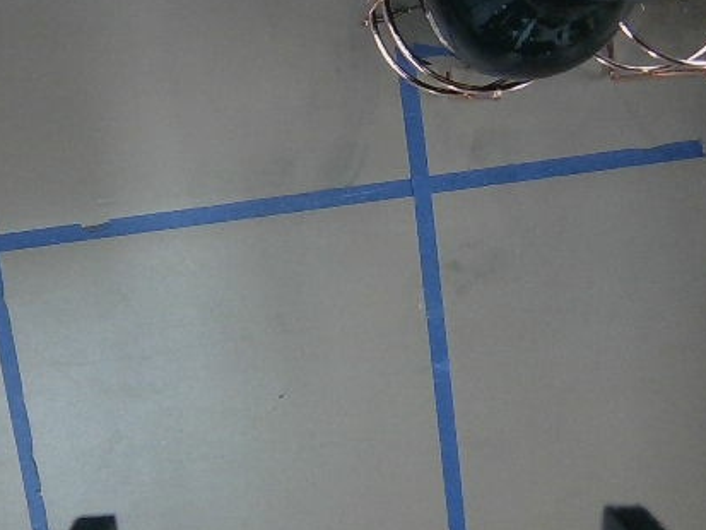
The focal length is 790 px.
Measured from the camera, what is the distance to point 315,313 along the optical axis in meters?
0.45

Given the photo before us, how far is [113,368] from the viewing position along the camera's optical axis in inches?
17.65

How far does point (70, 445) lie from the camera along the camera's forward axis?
0.46 m

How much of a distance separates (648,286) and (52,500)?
0.36 metres

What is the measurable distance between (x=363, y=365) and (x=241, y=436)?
3.24 inches

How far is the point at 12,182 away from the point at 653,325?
0.37 meters

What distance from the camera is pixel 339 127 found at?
0.43 metres

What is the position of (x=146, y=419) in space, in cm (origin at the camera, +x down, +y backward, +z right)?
(9.0, -45.5, -12.0)

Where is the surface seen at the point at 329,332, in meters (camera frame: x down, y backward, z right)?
(0.038, -0.450, -0.014)

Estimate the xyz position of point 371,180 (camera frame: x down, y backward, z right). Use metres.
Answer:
(-0.047, -0.435, 0.010)

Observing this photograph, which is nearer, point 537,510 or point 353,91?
point 353,91

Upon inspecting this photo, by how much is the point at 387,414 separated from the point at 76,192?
0.710ft

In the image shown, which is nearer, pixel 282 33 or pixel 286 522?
pixel 282 33

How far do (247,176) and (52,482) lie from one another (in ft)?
0.70

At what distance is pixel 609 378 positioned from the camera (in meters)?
0.46

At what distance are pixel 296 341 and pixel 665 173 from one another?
223mm

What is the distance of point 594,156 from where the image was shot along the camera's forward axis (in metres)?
0.44

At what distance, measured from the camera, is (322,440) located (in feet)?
1.51

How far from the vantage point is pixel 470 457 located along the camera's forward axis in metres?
0.47

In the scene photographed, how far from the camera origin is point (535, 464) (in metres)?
0.47
